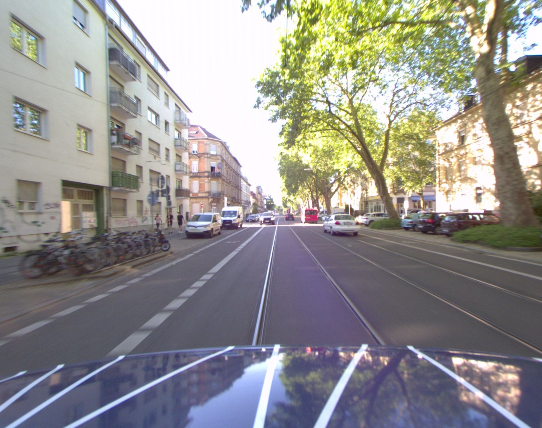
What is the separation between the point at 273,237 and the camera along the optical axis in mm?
17920

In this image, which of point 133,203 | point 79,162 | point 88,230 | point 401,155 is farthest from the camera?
point 401,155

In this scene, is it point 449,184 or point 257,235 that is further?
point 449,184

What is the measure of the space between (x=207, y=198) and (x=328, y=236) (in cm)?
3356

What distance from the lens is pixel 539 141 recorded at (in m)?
20.4

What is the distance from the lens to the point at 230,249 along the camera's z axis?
42.1 feet

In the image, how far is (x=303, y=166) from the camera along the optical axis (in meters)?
46.0

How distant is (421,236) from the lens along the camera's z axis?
1640cm

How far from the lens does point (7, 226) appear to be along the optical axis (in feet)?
34.7

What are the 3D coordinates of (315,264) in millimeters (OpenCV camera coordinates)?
(1426, 1612, 8220)

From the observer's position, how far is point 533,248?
9.39 metres

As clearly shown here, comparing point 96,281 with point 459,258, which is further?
point 459,258

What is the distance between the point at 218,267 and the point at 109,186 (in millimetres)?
12185

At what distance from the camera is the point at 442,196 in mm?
32981

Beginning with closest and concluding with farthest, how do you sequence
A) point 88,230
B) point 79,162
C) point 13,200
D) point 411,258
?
point 411,258 → point 13,200 → point 79,162 → point 88,230

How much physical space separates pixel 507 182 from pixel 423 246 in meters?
4.29

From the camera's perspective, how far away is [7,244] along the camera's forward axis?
10615 millimetres

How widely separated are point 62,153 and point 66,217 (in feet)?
16.9

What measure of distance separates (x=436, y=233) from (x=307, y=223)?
1922 cm

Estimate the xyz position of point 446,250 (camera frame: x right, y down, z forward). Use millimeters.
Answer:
(7506, 1577, 10871)

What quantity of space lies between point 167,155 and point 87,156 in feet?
37.7

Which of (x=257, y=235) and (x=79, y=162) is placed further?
(x=257, y=235)

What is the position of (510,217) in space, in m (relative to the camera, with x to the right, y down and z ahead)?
(10.26, 0.18, 10.82)
